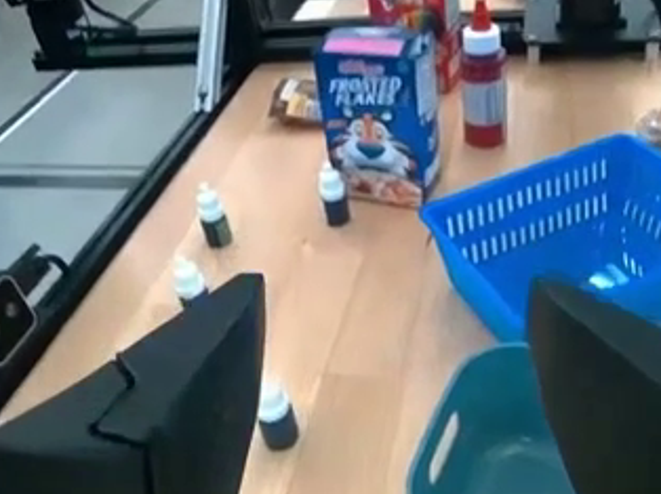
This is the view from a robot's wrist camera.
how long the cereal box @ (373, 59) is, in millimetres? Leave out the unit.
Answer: 127
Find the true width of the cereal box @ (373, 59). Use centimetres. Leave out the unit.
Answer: 8.0
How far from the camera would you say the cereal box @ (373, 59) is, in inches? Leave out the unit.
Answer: 17.6
